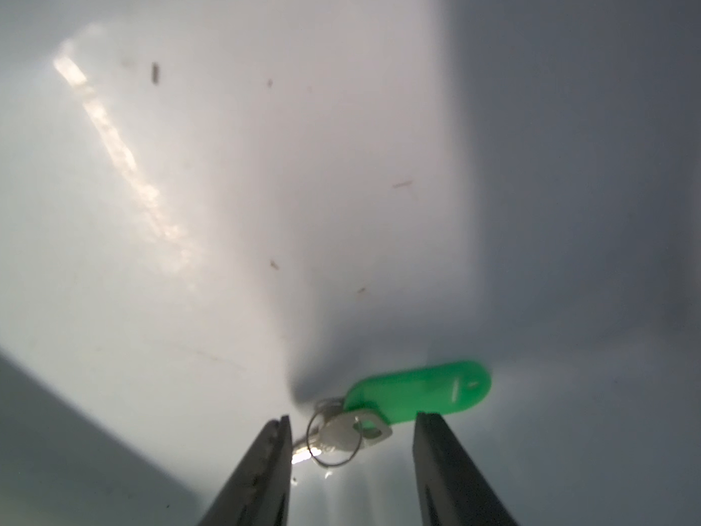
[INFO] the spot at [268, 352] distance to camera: 9.2 centimetres
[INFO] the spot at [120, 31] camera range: 4.9 centimetres
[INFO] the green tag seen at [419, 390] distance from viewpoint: 10.7 centimetres
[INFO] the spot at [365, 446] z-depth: 11.8 centimetres
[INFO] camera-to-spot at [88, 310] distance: 7.4 centimetres
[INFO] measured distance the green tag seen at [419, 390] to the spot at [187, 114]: 9.3 centimetres
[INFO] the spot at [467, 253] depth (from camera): 8.5 centimetres
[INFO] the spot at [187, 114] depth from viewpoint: 5.5 centimetres
